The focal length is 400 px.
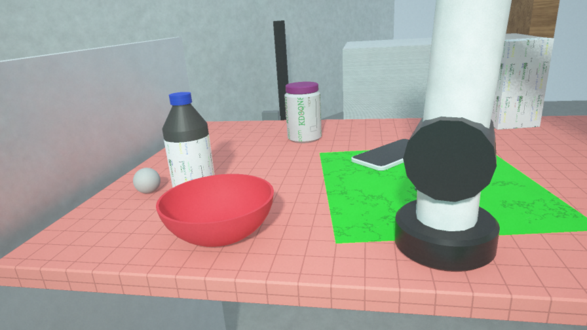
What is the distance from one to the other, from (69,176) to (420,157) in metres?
0.521

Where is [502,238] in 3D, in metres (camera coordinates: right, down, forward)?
(0.231, 0.081, 0.439)

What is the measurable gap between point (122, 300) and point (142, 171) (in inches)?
11.72

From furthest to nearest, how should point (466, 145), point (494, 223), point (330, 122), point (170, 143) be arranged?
1. point (330, 122)
2. point (170, 143)
3. point (494, 223)
4. point (466, 145)

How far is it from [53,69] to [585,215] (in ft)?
2.402

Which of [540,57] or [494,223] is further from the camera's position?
[540,57]

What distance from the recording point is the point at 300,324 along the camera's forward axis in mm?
1524

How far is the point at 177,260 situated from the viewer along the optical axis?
1.430 ft

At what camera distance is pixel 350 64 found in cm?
176.3

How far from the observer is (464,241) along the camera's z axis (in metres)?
0.374

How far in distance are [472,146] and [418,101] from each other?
1508mm

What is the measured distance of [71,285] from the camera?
43.9 cm

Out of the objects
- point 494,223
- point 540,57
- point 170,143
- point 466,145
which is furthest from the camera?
point 540,57

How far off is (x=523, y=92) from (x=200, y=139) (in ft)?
2.107

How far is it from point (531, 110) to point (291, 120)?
0.486 meters

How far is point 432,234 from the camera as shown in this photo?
38.7cm

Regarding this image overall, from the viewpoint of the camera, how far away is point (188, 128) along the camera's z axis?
54.3cm

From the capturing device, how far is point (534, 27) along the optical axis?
1.823 m

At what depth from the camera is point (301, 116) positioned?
783 millimetres

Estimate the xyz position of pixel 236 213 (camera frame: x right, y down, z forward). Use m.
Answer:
(-0.074, 0.063, 0.519)

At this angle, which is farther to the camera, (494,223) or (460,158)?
(494,223)

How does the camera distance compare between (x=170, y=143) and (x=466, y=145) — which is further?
(x=170, y=143)

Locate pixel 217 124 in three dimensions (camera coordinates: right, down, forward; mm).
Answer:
(-191, -103, 1002)
